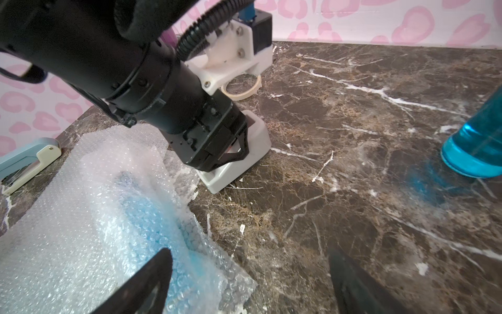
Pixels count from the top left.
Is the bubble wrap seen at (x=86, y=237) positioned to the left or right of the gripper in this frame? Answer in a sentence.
Compared with the jaws, the bubble wrap seen at (x=86, y=237) is off to the left.
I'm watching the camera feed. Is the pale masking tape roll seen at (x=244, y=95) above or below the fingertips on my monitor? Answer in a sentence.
The pale masking tape roll seen at (x=244, y=95) appears above the fingertips in the photo.
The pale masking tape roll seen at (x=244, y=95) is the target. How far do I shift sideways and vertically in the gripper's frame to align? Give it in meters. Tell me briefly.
Go 0.012 m to the left and 0.033 m up.
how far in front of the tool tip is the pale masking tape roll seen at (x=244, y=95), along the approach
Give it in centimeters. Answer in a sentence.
The forward offset of the pale masking tape roll seen at (x=244, y=95) from the gripper's fingertips along the approach axis is 31.6 cm.
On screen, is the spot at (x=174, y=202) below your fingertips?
No.
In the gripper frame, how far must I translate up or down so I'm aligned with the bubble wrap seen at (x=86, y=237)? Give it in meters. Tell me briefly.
You'd move 0.158 m down.
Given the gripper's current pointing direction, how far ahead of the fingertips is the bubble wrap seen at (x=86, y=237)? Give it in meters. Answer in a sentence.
The bubble wrap seen at (x=86, y=237) lies ahead of the gripper tips, along the gripper axis, by 0.145 m.
